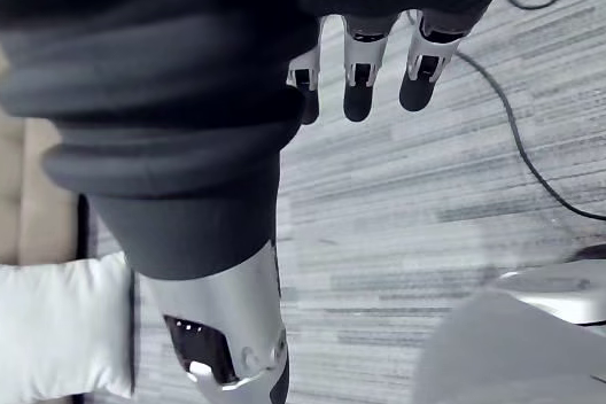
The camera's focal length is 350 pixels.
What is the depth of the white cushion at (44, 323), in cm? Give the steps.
Physical size ≈ 35.1 cm
Opposite edges: (41, 265), (49, 399)
Size in the image = √((49 - 41)² + (399 - 265)²) = 134 px
Distance from the camera = focal length · physical size / size in the image = 350 · 35.1 / 134 = 91.7 cm
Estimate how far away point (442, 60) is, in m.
0.14
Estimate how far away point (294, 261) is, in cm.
74.9
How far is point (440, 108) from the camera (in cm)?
65.7
